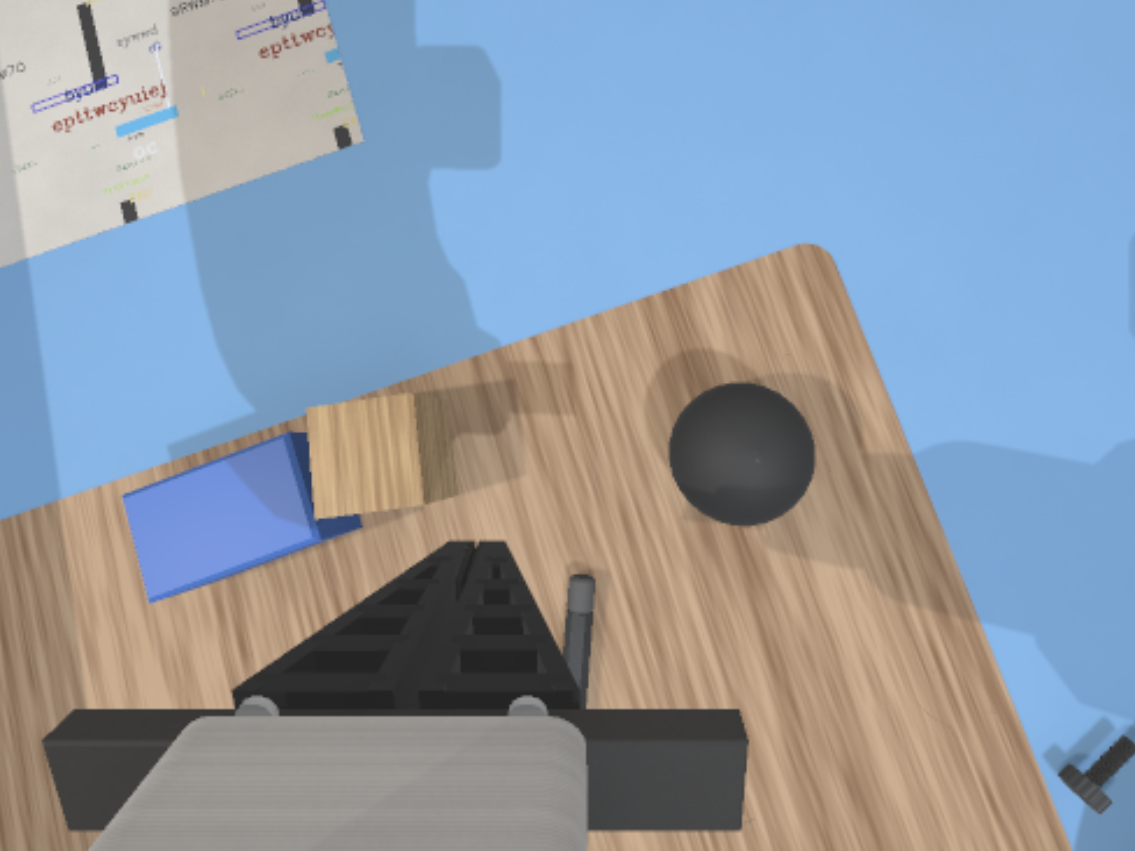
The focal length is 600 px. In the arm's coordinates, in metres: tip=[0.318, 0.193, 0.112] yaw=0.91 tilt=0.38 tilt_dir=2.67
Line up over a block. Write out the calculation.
Block: pixel (380, 454)
Where the gripper would land: (533, 514)
Error right in the picture ≈ -0.040 m
Error up in the picture ≈ 0.021 m
Picture right, in the arm's axes = (cos(yaw), sin(yaw)) = (cos(0.91), sin(0.91)) = (0.614, 0.790)
Picture up, in the arm's axes = (-sin(yaw), cos(yaw)) = (-0.790, 0.614)
Move = error right × picture right + error up × picture up = -0.040 × (0.614, 0.790) + 0.021 × (-0.790, 0.614) = (-0.041, -0.019) m
New position = tip + move = (0.318, 0.193) + (-0.041, -0.019) = (0.277, 0.174) m
Distance to move = √((-0.041)² + (-0.019)²) = 0.045 m
Lined up already (within 0.02 m)? 0.045 ≥ 0.02, so no
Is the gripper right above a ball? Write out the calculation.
Ball: pixel (743, 454)
Where the gripper would land: (533, 514)
Error right in the picture ≈ 0.063 m
Error up in the picture ≈ 0.021 m
Picture right, in the arm's axes = (cos(yaw), sin(yaw)) = (cos(0.91), sin(0.91)) = (0.614, 0.790)
Picture up, in the arm's axes = (-sin(yaw), cos(yaw)) = (-0.790, 0.614)
Move = error right × picture right + error up × picture up = 0.063 × (0.614, 0.790) + 0.021 × (-0.790, 0.614) = (0.022, 0.063) m
New position = tip + move = (0.318, 0.193) + (0.022, 0.063) = (0.340, 0.256) m
Distance to move = √(0.022² + 0.063²) = 0.067 m
Lined up (within 0.02 m)? 0.067 ≥ 0.02, so no
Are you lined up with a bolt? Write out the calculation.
Bolt: pixel (1098, 773)
Where the gripper would land: (533, 514)
Error right in the picture ≈ 0.170 m
Error up in the picture ≈ -0.073 m
Picture right, in the arm's axes = (cos(yaw), sin(yaw)) = (cos(0.91), sin(0.91)) = (0.614, 0.790)
Picture up, in the arm's axes = (-sin(yaw), cos(yaw)) = (-0.790, 0.614)
Move = error right × picture right + error up × picture up = 0.170 × (0.614, 0.790) + (-0.073) × (-0.790, 0.614) = (0.162, 0.089) m
New position = tip + move = (0.318, 0.193) + (0.162, 0.089) = (0.480, 0.282) m
Distance to move = √(0.162² + 0.089²) = 0.185 m
Lined up (within 0.02 m)? 0.185 ≥ 0.02, so no
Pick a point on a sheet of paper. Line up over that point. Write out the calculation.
Sheet of paper: pixel (68, 36)
Where the gripper would land: (533, 514)
Error right in the picture ≈ -0.191 m
Error up in the picture ≈ 0.187 m
Picture right, in the arm's axes = (cos(yaw), sin(yaw)) = (cos(0.91), sin(0.91)) = (0.614, 0.790)
Picture up, in the arm's axes = (-sin(yaw), cos(yaw)) = (-0.790, 0.614)
Move = error right × picture right + error up × picture up = -0.191 × (0.614, 0.790) + 0.187 × (-0.790, 0.614) = (-0.265, -0.036) m
New position = tip + move = (0.318, 0.193) + (-0.265, -0.036) = (0.053, 0.157) m
Distance to move = √((-0.265)² + (-0.036)²) = 0.267 m
Lined up already (within 0.02 m)? 0.267 ≥ 0.02, so no
